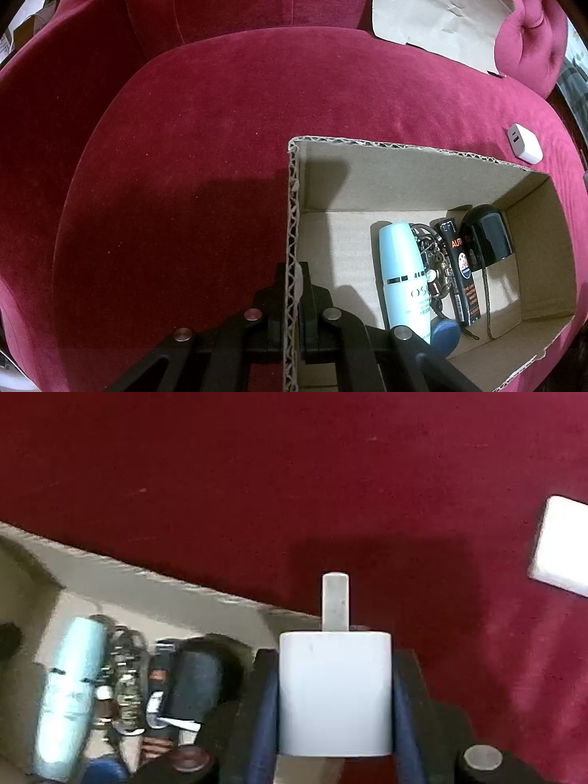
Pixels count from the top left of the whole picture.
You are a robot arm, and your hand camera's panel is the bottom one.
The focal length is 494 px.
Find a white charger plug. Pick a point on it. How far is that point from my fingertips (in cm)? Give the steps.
Where the fingertips would meet: at (342, 671), depth ≈ 12.9 cm
White charger plug: at (338, 695), depth ≈ 10.9 cm
Ahead = object depth - fingertip depth = 10.9 - 12.9 = -2.0 cm
Right of the fingertips ≈ -0.1 cm
Down from the fingertips ≈ 0.0 cm
Total distance = sqrt(ahead^2 + right^2 + down^2) = sqrt((-2.0)^2 + (-0.1)^2 + 0.0^2) = 2.0 cm
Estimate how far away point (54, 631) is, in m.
0.249
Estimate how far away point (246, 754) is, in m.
0.079
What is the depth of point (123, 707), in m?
0.219
